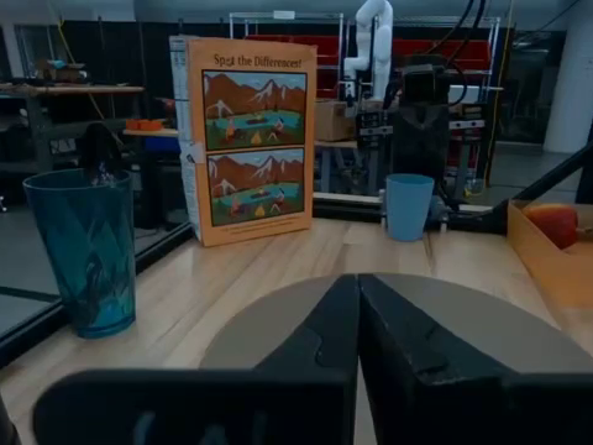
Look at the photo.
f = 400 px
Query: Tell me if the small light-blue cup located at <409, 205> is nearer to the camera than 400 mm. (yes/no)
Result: No.
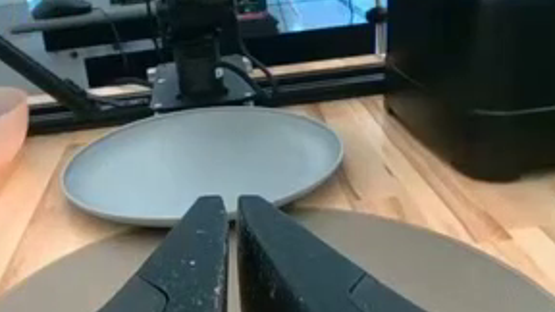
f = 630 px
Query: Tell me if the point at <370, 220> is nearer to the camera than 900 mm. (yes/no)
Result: Yes.
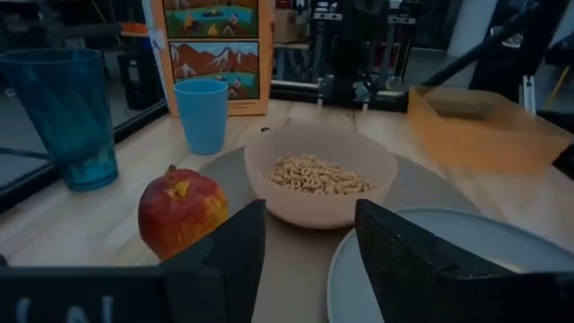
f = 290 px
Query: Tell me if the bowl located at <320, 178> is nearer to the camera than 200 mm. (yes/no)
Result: No.
